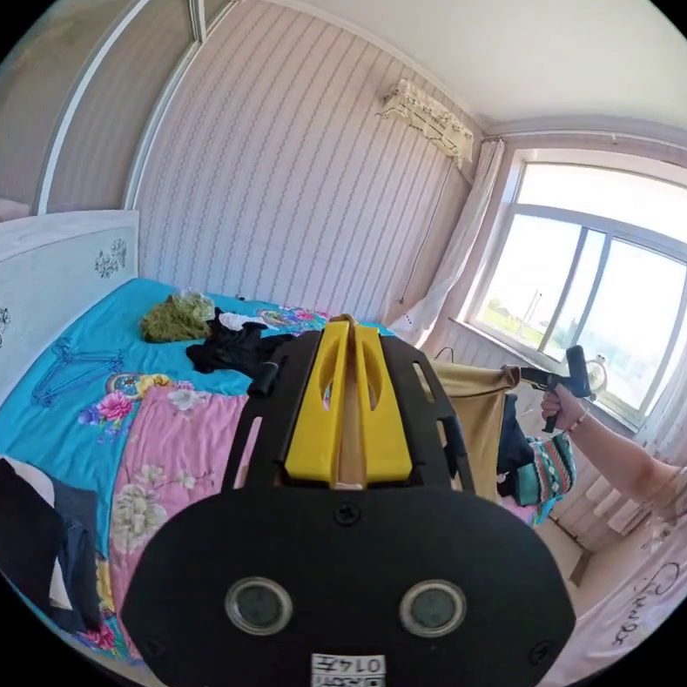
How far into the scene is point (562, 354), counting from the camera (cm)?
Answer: Estimated at 159.0 centimetres.
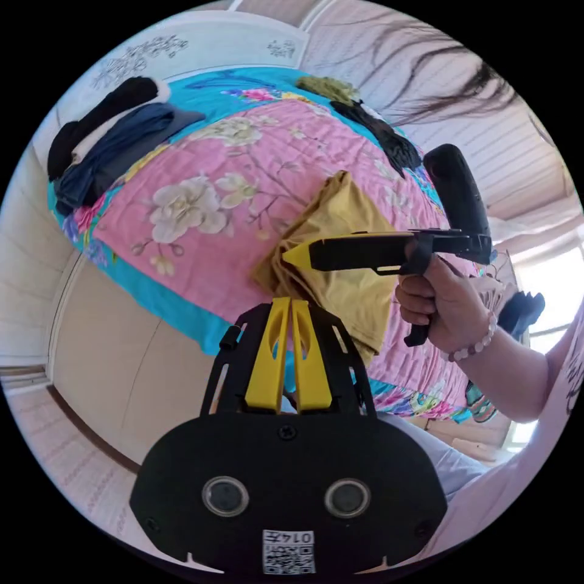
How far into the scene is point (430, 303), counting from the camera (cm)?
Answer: Estimated at 14.3 centimetres.
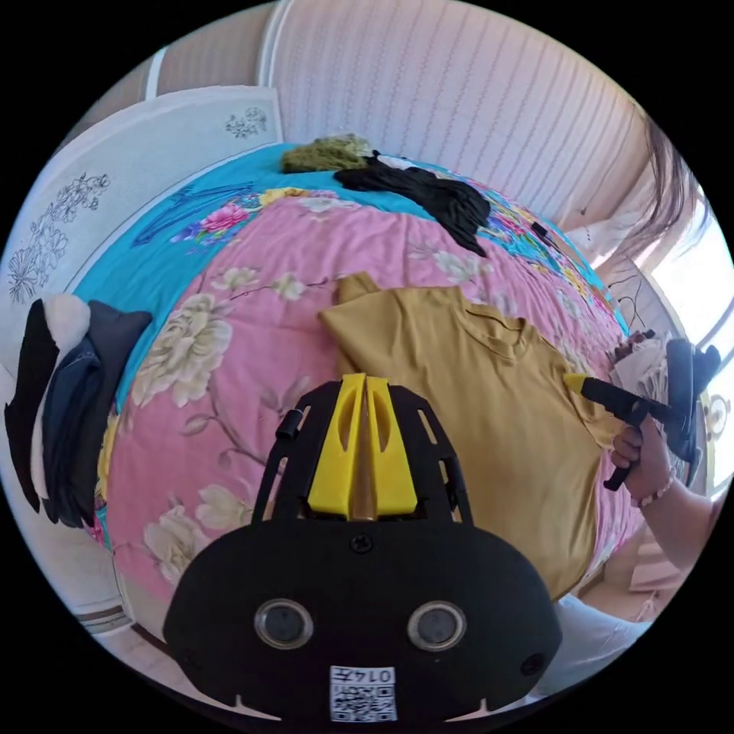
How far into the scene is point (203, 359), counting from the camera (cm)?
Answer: Estimated at 23.4 centimetres.
